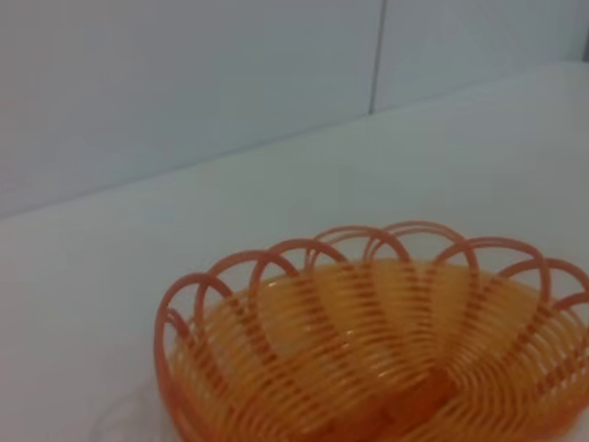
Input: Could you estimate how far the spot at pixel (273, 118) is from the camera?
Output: It's about 588 mm away.
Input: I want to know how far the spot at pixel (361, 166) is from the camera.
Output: It's roughly 564 mm from the lens.
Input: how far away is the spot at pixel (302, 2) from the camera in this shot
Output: Somewhere near 566 mm.
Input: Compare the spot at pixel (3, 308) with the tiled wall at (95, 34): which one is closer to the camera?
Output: Closer: the spot at pixel (3, 308)
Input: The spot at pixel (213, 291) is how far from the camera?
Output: That's 316 mm.
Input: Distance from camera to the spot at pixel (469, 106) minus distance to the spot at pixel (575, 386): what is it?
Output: Roughly 424 mm.
